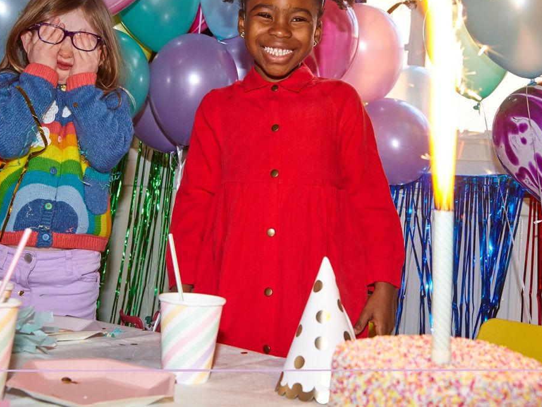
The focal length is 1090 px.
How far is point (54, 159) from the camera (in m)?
2.068
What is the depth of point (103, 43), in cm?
224.9
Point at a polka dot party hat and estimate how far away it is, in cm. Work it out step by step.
Pixel: (316, 341)
Edges: (300, 399), (328, 260)
Span in pixels = √((328 − 300)² + (399 − 260)²) = 142 px
Real span ≈ 16.3 cm
Depth = focal length × real span / span in pixels = 1090 × 16.3 / 142 = 125.1 cm
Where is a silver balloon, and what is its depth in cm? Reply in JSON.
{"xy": [521, 2], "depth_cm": 234.3}
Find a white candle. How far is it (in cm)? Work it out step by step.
Pixel: (442, 284)
Edges: (441, 363), (444, 210)
Span in pixels = √((444 − 441)² + (363 − 210)²) = 153 px
Real span ≈ 13.5 cm
Depth = focal length × real span / span in pixels = 1090 × 13.5 / 153 = 96.2 cm
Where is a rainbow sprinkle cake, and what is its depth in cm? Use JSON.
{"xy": [437, 382], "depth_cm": 97.0}
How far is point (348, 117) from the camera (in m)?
2.048
